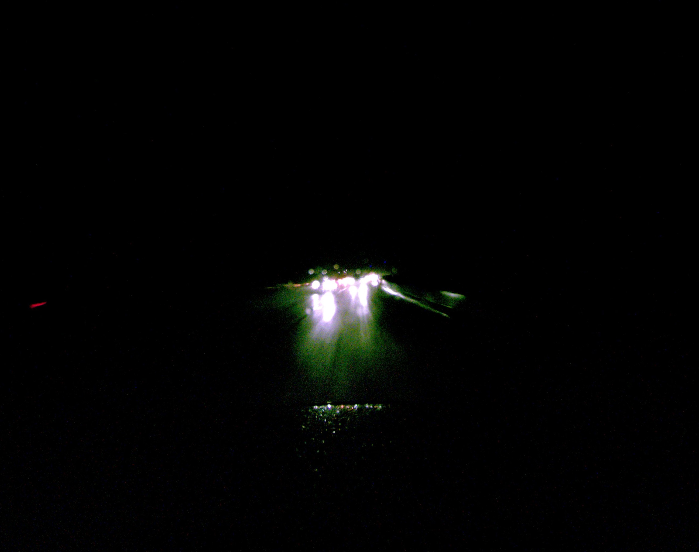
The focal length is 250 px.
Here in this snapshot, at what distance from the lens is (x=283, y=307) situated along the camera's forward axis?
46.9ft

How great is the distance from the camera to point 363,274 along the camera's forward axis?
4620 centimetres

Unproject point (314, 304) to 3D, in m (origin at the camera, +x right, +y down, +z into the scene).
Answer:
(-2.30, 1.62, 15.37)

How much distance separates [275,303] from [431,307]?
10.7 m

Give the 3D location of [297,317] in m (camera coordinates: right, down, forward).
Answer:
(-2.27, 1.63, 10.34)

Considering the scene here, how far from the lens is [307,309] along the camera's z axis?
42.2ft

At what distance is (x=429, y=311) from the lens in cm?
1051

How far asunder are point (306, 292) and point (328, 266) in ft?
72.4

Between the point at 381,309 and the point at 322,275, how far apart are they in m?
6.63

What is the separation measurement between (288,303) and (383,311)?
7.56m

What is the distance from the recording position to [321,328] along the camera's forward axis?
7933mm

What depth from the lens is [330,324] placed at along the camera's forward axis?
869cm

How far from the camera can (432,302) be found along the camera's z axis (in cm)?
1060

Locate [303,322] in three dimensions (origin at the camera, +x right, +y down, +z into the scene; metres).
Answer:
(-1.76, 1.63, 9.17)

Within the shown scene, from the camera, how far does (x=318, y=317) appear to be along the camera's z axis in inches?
399

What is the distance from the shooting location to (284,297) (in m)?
22.5

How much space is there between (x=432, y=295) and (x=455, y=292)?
1.33m
